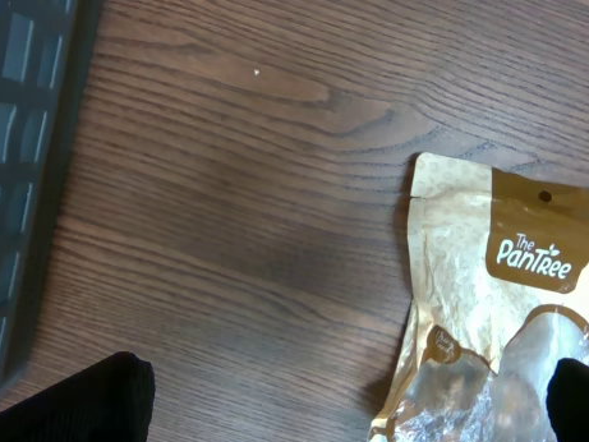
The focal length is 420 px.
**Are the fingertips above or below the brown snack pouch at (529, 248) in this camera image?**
below

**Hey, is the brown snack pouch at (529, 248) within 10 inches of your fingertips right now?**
yes

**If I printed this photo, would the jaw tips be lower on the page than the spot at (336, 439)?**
no

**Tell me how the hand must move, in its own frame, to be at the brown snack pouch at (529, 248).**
right by 4.0 inches; down by 1.4 inches; forward by 5.1 inches

